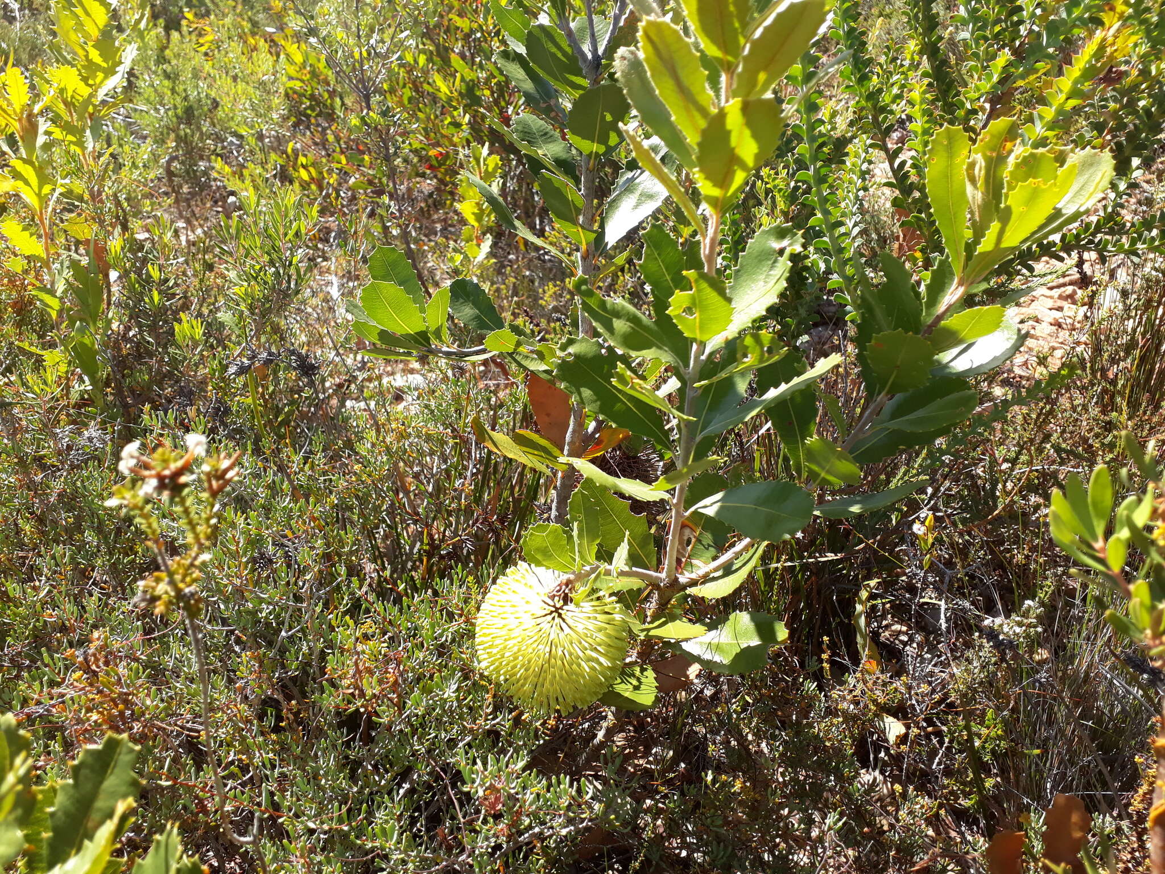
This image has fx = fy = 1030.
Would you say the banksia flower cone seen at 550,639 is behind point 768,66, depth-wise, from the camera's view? yes
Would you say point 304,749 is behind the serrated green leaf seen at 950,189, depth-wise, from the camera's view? yes
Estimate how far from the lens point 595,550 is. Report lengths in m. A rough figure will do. It's about 0.64 m away.
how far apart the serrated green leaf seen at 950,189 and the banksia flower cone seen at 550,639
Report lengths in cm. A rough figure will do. About 32 cm, straight-line.
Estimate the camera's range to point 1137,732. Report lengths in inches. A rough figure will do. It's 28 in away.
